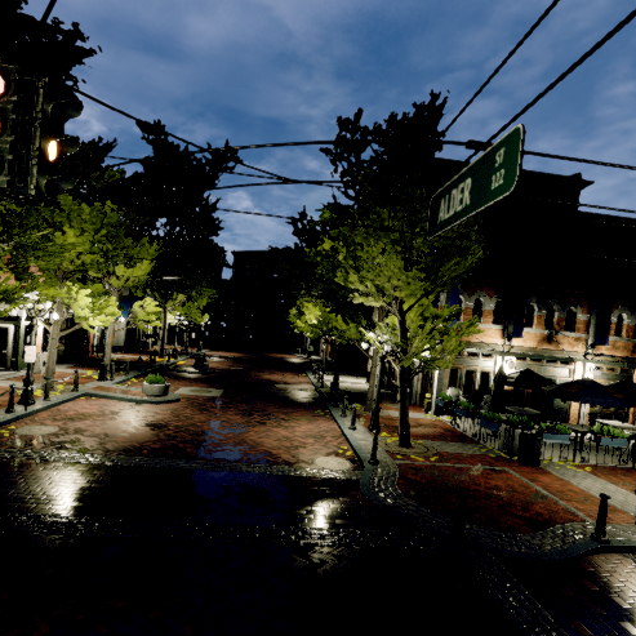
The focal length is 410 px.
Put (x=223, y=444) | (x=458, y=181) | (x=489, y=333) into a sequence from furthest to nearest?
(x=489, y=333)
(x=223, y=444)
(x=458, y=181)

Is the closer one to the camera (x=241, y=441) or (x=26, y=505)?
(x=26, y=505)

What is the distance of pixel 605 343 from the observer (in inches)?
718

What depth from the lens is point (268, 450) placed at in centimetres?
1130

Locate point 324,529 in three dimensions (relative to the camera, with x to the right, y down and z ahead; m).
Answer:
(0.12, 3.70, 7.02)

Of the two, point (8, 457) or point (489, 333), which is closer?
point (8, 457)

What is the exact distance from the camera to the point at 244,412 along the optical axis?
52.5 feet

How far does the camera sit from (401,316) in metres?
12.4

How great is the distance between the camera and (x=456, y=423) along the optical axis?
53.0 feet

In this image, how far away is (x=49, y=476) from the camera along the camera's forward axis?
8161mm

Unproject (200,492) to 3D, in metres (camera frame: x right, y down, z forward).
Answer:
(-2.35, 3.50, 8.10)

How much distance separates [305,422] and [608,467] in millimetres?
9820

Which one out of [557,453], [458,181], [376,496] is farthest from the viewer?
[557,453]

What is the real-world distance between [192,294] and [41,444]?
22.0 meters

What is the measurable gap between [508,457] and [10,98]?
13.7m

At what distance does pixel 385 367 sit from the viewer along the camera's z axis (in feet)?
87.7

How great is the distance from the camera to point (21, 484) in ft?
25.2

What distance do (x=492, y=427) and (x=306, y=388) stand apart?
41.7ft

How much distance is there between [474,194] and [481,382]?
24.6m

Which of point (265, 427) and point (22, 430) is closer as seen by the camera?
point (22, 430)

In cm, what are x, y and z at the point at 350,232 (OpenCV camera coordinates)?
(95, -244, 1208)

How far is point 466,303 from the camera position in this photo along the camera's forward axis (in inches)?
735

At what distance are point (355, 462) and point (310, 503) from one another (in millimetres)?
3185
